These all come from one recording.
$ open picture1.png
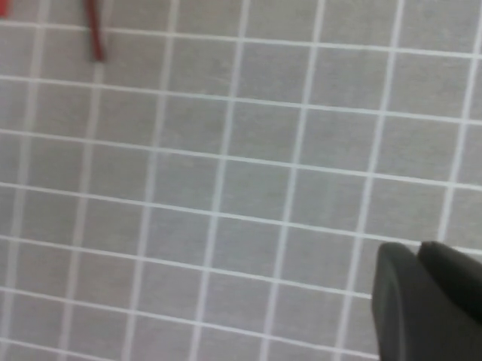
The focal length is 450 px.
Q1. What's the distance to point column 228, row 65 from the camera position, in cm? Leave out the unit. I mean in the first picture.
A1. 30.2

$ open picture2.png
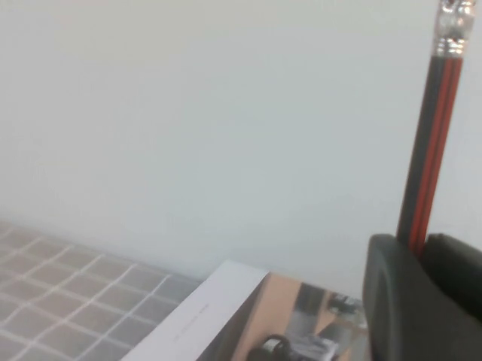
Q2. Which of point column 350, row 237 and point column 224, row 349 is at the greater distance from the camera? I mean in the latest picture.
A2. point column 350, row 237

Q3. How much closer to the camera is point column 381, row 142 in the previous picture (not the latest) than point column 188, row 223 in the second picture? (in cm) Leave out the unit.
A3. 24.5

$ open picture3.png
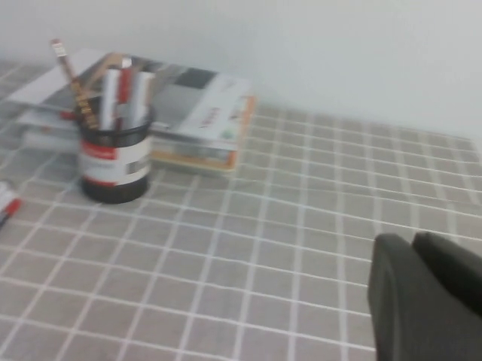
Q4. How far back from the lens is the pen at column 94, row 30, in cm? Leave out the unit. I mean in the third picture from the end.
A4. 31.5

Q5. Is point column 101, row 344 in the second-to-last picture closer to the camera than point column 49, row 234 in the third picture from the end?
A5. Nope.

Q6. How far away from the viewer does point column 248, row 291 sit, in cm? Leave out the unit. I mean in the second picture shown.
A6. 43.5

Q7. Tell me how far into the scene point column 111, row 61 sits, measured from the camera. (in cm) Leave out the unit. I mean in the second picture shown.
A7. 50.3

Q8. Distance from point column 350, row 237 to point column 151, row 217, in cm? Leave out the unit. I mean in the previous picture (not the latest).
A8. 23.8

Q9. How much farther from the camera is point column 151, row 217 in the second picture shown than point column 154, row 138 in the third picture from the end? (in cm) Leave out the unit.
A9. 23.8

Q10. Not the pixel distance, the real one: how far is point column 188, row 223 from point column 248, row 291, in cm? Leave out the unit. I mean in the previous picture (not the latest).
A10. 13.1

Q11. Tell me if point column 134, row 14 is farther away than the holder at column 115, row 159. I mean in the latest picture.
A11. Yep.

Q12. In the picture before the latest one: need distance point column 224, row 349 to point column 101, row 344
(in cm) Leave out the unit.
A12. 14.6

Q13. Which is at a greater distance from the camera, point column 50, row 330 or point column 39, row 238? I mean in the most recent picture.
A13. point column 39, row 238

